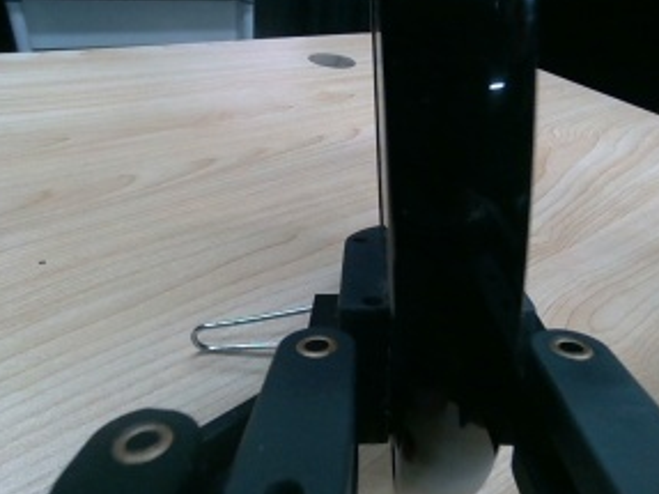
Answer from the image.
What margin of depth does pixel <430, 490> have over the glossy black plate seen at <458, 173>? Answer: 22 millimetres
Which is at less depth: pixel <281, 1> or pixel <483, 295>? Answer: Pixel <483, 295>
Is pixel <584, 143> nearer the camera than pixel <485, 396>, or is it the reverse? Answer: Pixel <485, 396>
I want to know how far pixel <127, 157> is from the camera. Answer: 306 millimetres
In this picture, how far from the camera is pixel <345, 373>? Answer: 71 millimetres
Work out how far the glossy black plate seen at <458, 173> is from pixel <281, 1>. Answer: 2087 millimetres
